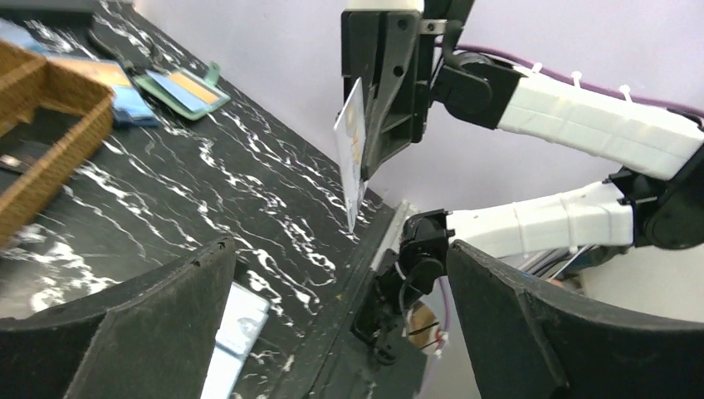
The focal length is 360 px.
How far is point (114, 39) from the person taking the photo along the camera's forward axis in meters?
0.641

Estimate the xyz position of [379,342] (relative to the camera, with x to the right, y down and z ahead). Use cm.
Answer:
(4.4, 17.9, 45.8)

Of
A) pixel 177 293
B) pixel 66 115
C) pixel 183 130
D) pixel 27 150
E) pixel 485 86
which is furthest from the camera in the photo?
pixel 183 130

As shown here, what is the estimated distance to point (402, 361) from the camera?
46.8 cm

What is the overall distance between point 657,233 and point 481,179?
14.11 inches

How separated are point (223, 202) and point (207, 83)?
0.306 m

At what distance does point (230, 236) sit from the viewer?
46.5 cm

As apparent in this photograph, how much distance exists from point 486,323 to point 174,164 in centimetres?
49.3

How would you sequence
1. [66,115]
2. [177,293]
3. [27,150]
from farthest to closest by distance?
[66,115] → [27,150] → [177,293]

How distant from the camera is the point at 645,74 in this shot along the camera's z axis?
1.797ft

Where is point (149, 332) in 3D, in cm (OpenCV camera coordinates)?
(-4.7, 3.1, 8.5)

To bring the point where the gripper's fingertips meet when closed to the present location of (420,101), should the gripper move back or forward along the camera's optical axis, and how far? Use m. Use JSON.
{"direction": "forward", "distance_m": 0.136}

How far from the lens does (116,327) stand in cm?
7.2

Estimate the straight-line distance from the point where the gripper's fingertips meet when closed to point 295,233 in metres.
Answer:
0.394

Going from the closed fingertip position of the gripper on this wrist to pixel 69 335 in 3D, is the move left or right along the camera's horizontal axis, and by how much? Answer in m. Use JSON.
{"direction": "left", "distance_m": 0.044}

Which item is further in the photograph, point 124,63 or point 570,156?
point 570,156

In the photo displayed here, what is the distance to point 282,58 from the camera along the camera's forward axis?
0.733 meters

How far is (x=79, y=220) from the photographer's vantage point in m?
0.370

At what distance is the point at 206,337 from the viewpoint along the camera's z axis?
0.118 metres

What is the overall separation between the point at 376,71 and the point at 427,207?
21.78 inches

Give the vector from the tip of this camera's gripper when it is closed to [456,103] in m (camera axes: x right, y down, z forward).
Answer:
(0.106, -0.111, 0.187)

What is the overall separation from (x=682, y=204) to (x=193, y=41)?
0.874m

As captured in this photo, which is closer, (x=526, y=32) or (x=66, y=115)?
(x=66, y=115)

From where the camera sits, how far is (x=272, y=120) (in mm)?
738

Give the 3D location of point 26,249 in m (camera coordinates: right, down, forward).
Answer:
(-0.291, 0.043, 0.324)

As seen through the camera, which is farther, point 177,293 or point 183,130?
point 183,130

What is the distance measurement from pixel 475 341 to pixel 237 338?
0.987 feet
